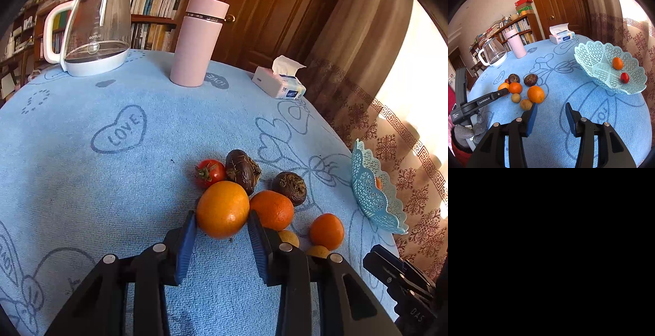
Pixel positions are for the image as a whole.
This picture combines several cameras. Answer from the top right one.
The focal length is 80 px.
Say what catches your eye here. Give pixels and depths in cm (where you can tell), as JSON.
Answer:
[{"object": "red tomato", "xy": [624, 77]}, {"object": "small orange fruit", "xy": [617, 63]}, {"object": "lattice basket", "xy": [590, 54], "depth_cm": 21.4}]

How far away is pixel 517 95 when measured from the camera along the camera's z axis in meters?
0.185

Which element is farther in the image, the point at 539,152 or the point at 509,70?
the point at 509,70

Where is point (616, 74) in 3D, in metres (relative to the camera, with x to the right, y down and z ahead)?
(0.184, -0.028, 0.165)

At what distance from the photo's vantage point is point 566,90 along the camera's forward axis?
181 millimetres

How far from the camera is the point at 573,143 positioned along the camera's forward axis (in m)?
0.099

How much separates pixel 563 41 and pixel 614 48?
267 mm

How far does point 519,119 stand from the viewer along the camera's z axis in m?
0.075

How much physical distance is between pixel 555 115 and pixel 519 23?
135.2 centimetres

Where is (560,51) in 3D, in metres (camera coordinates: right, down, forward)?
(0.042, -0.143, 0.314)

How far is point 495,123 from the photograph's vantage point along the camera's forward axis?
63 mm

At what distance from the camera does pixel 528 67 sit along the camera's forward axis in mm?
287

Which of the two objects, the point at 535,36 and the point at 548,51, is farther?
the point at 535,36

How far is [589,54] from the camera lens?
0.215 metres

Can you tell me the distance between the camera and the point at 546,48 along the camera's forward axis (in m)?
0.371

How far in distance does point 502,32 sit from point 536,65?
1.430 metres

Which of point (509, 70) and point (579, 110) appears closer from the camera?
point (579, 110)

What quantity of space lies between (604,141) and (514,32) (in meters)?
0.442
